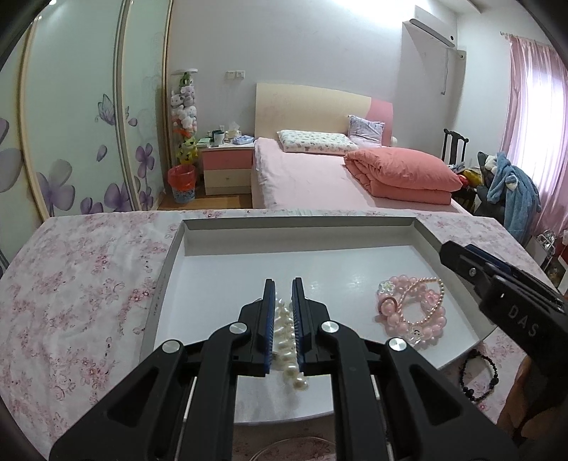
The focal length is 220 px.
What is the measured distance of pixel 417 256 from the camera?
0.27m

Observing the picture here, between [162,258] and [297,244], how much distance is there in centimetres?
16.5

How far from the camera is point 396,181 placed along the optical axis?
1.06m

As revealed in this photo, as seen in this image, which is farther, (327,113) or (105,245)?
(327,113)

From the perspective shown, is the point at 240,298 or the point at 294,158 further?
the point at 294,158

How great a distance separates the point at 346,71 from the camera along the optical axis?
1.72 m

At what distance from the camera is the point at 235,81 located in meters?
1.67

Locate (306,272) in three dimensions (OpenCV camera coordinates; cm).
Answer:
(2.5, 4.5, 23.3)

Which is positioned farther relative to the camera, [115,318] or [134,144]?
[134,144]

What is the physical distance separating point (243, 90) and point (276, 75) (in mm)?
340

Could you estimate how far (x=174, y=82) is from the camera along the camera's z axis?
1.47m

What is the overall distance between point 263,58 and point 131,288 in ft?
7.13

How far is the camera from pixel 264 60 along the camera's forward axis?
1586mm

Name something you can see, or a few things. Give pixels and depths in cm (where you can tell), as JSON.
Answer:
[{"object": "white shallow tray", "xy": [227, 233], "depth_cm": 25.2}, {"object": "black bead bracelet", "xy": [479, 377]}, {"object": "pink bed", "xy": [319, 177], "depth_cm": 130.1}, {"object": "wardrobe", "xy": [71, 124]}, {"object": "floral cloth", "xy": [78, 283]}, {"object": "white pearl bracelet", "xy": [289, 340]}]

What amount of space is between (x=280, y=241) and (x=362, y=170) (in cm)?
121.0

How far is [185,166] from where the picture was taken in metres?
1.79

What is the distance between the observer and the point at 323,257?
254 mm

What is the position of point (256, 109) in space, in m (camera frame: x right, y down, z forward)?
(-0.253, -1.129, 1.800)
